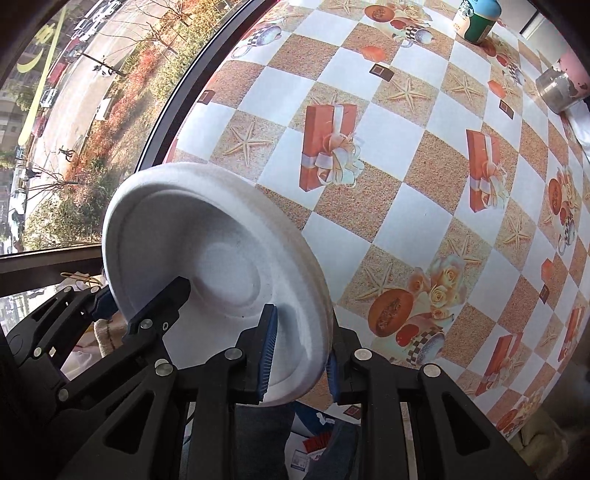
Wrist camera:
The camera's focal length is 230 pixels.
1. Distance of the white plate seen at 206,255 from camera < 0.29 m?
yes
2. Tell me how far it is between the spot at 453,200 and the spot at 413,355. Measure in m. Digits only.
0.168
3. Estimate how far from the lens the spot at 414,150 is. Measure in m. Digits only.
0.189
